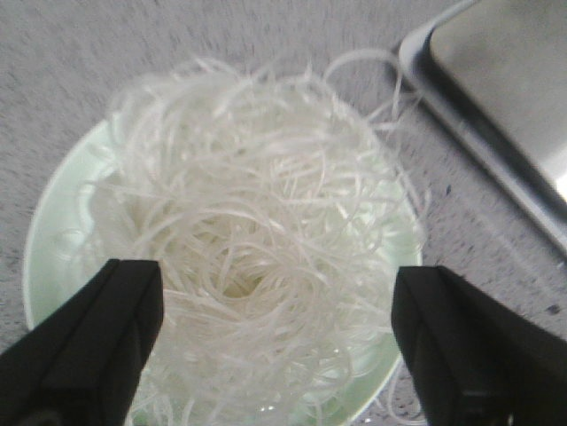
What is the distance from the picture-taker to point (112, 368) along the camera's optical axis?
0.074 meters

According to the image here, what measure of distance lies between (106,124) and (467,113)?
0.195 meters

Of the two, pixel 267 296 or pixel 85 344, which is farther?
pixel 267 296

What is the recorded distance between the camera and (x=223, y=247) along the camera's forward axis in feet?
0.663

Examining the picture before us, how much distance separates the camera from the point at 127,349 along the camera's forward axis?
0.082m

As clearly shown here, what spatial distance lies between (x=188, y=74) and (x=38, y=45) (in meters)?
0.086

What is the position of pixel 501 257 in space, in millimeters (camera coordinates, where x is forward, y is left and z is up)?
(243, -121, -36)

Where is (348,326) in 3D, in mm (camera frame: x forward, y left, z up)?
(212, -31, -65)

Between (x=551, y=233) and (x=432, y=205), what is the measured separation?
65mm

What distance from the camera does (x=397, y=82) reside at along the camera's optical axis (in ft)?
0.884

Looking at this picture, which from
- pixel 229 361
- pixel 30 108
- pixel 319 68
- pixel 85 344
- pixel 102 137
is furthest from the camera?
pixel 319 68

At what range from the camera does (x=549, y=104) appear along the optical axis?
236 mm

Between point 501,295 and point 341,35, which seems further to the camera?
point 341,35

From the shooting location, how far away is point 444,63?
0.778 ft

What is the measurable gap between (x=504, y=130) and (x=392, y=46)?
90 mm

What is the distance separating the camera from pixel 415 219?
24.4 centimetres

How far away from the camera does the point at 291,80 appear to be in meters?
0.261

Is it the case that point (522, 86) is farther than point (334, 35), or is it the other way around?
point (334, 35)

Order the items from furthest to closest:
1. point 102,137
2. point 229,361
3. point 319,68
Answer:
1. point 319,68
2. point 102,137
3. point 229,361

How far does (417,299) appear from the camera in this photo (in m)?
0.095

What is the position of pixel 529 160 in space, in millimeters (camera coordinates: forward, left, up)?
(234, -131, 18)

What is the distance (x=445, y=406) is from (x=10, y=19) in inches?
11.56

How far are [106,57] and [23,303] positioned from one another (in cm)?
14.0
